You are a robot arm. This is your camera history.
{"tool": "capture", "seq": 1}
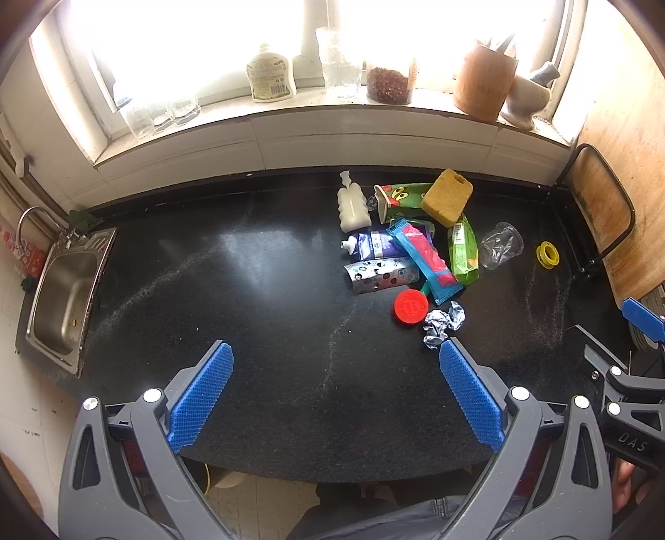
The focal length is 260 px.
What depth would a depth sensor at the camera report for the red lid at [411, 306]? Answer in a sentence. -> The image puts the red lid at [411, 306] at a depth of 34.5 cm.
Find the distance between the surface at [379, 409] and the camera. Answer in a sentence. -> From the lens, the surface at [379, 409] is about 30.3 cm away.
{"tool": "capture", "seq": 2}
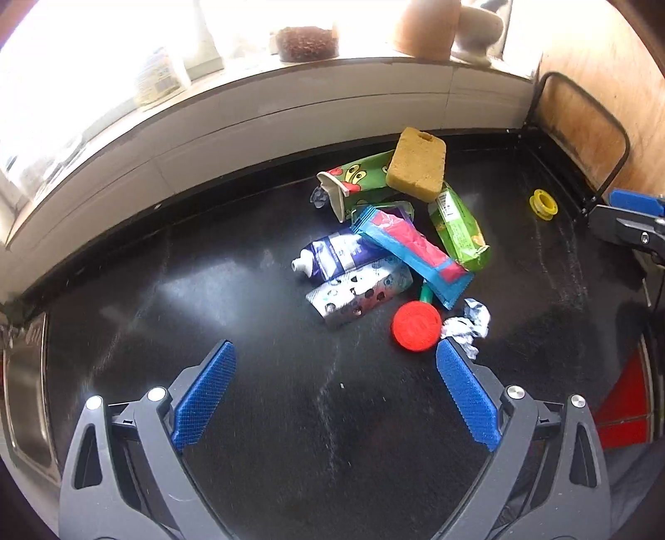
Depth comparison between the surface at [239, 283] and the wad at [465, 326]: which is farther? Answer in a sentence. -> Between the surface at [239, 283] and the wad at [465, 326], the object deeper in the scene is the surface at [239, 283].
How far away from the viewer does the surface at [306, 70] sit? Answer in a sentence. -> Along the camera's viewing axis, the surface at [306, 70] is 23.2 cm out.
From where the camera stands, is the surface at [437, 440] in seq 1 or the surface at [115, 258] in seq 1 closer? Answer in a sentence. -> Of the surface at [437, 440] in seq 1 and the surface at [115, 258] in seq 1, the lower depth value goes to the surface at [437, 440] in seq 1.
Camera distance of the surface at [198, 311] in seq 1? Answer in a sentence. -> The distance from the camera to the surface at [198, 311] in seq 1 is 37.8 cm.
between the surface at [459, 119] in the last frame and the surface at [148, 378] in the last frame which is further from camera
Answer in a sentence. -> Comparing the surface at [148, 378] in the last frame and the surface at [459, 119] in the last frame, the more distant object is the surface at [459, 119] in the last frame.
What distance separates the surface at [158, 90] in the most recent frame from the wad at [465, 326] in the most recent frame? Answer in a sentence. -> Between the surface at [158, 90] in the most recent frame and the wad at [465, 326] in the most recent frame, the distance is 44.5 cm.
